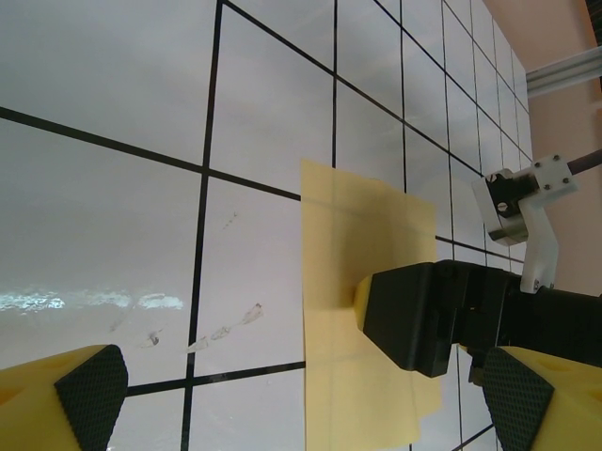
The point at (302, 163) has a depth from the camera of 237 mm.
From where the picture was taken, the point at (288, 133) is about 230 mm away.
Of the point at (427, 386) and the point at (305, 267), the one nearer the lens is the point at (305, 267).
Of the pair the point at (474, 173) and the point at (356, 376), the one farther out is the point at (474, 173).
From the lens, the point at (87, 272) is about 142 mm away.
